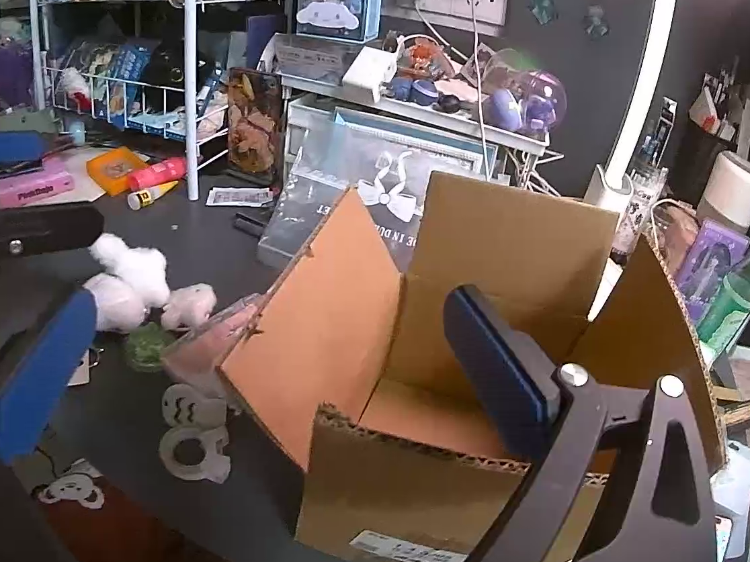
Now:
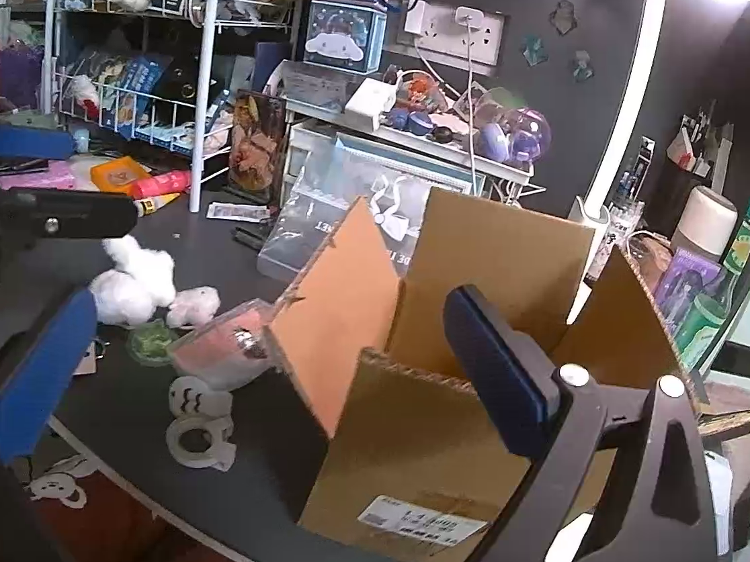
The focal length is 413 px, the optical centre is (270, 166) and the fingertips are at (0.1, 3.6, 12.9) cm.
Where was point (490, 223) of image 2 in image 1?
[498, 210]
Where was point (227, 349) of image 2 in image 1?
[222, 352]
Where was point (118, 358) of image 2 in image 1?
[115, 363]
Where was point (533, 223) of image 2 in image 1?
[545, 209]
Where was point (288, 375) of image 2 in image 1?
[250, 416]
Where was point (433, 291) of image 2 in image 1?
[437, 286]
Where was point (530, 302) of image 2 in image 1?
[546, 292]
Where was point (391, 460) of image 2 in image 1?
[371, 507]
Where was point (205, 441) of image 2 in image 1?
[200, 452]
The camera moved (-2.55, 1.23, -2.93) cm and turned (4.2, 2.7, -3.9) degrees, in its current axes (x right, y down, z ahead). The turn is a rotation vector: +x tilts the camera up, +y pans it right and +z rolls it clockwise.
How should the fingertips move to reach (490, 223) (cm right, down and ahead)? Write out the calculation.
In image 1: (498, 210)
Lens distortion: large, but it mostly cancels out here
Corrected for the turn = (498, 210) rotated by (-4.2, -2.7, 3.9) degrees = (471, 254)
Shift in y = 254 - 223 = 31 px
Pixels from centre = 254 - 166 = 88 px
Depth = (focal length × move down - pixels from centre × move ahead) / shift = (413 × 1.23 - 88 × (-2.93)) / 31 = (507.99 - (-257.84)) / 31 = 765.83 / 31 = 24.7 cm
Right of the camera ≈ 14.8 cm
Down from the camera ≈ 3.9 cm
From the fingertips = (right, down, depth) - fingertips = (14.8, 3.9, 24.7) - (0.1, 3.6, 12.9) = (14.7, 0.3, 11.8) cm
Is that point where the fingertips would close? no
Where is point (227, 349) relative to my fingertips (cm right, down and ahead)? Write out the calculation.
In image 1: (222, 352)
Lens distortion: large, but it mostly cancels out here
Corrected for the turn = (222, 352) rotated by (-4.2, -2.7, 3.9) degrees = (186, 387)
Shift in x = 186 - 227 = -41 px
Pixels from centre = 186 - 270 = -84 px
Depth = (focal length × move right - pixels from centre × move ahead) / shift = (413 × (-2.55) - (-84) × (-2.93)) / (-41) = (-1053.15 - 246.12) / (-41) = -1299.27 / (-41) = 31.7 cm
Right of the camera ≈ -3.6 cm
Down from the camera ≈ 15.2 cm
From the fingertips = (right, down, depth) - fingertips = (-3.6, 15.2, 31.7) - (0.1, 3.6, 12.9) = (-3.7, 11.6, 18.8) cm
Is that point where the fingertips would close? no
